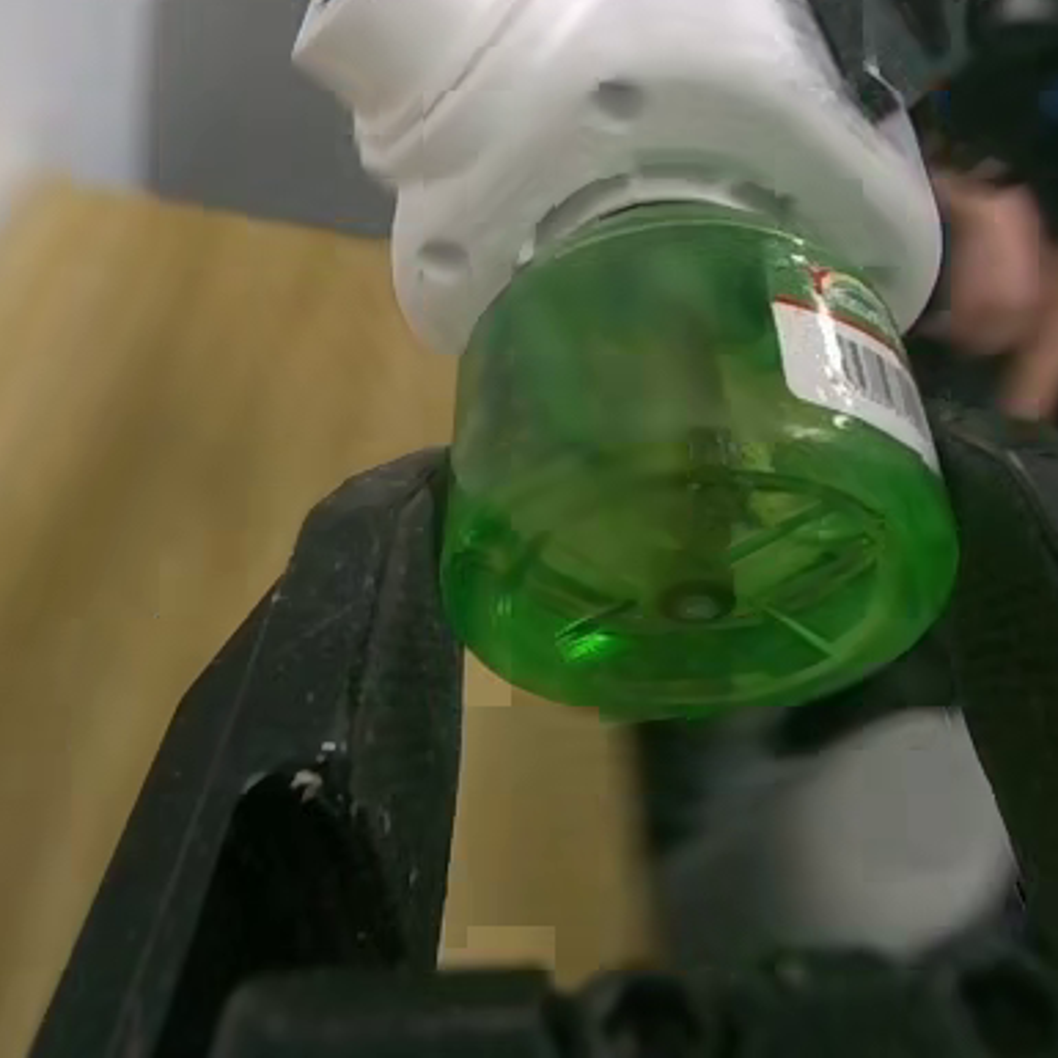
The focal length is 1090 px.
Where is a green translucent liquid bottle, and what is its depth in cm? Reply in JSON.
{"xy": [699, 520], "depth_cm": 8.2}
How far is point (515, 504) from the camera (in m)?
0.082
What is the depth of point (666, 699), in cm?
9.5
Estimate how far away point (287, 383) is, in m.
0.466
